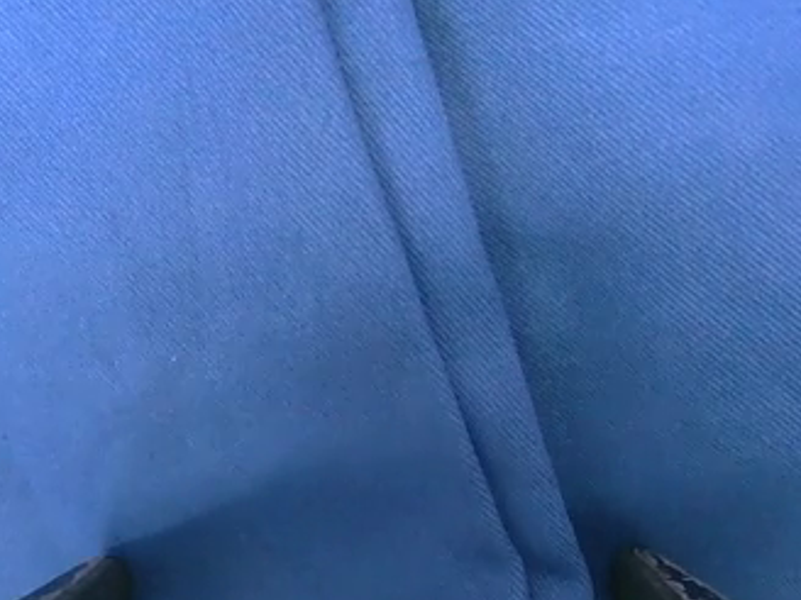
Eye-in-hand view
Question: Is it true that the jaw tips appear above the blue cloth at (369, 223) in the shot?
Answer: no

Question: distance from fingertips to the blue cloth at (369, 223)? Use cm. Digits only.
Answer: 5.7

